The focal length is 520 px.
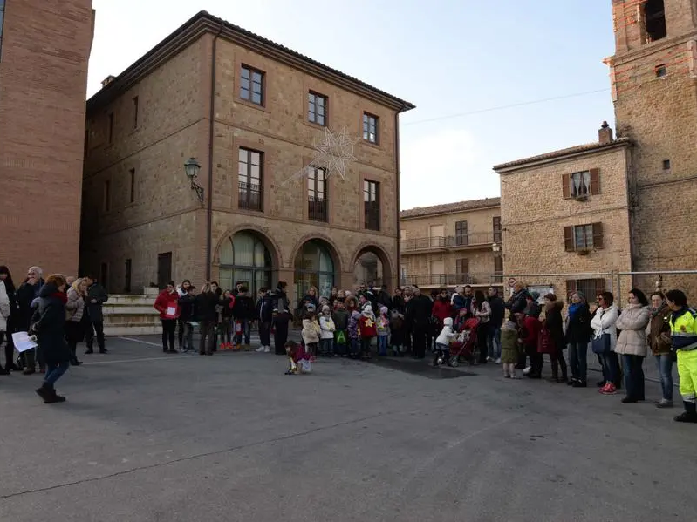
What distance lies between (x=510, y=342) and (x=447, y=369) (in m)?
1.59

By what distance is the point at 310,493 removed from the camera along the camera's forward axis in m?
3.83

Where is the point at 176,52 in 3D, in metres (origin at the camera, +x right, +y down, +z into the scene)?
(-6.53, -7.94, 19.87)

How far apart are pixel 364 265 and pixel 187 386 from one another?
122 feet

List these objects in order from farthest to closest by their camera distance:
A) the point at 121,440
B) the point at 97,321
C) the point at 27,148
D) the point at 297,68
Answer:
the point at 297,68 > the point at 27,148 > the point at 97,321 > the point at 121,440

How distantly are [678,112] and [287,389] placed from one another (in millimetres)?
28610

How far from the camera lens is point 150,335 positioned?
16.8 metres

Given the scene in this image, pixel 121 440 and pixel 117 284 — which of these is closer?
pixel 121 440

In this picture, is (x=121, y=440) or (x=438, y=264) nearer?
(x=121, y=440)

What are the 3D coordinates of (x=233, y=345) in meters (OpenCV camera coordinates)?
(-3.05, 2.24, 13.84)

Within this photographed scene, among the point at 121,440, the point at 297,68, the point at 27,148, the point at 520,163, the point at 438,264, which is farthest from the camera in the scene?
the point at 438,264

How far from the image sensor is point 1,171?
16.6m

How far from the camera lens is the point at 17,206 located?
55.3 feet

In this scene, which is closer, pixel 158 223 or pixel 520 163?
pixel 158 223

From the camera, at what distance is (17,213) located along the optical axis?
1686cm

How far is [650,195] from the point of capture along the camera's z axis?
2797cm

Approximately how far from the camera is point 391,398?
7.60 meters

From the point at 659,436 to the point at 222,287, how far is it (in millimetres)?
15235

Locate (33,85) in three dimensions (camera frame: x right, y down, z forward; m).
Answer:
(-10.46, -5.83, 17.44)

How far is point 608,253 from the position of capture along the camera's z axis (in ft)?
92.6

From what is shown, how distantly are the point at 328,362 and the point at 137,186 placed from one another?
1371 cm

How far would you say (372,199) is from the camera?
24266 millimetres

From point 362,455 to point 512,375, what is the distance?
592 cm
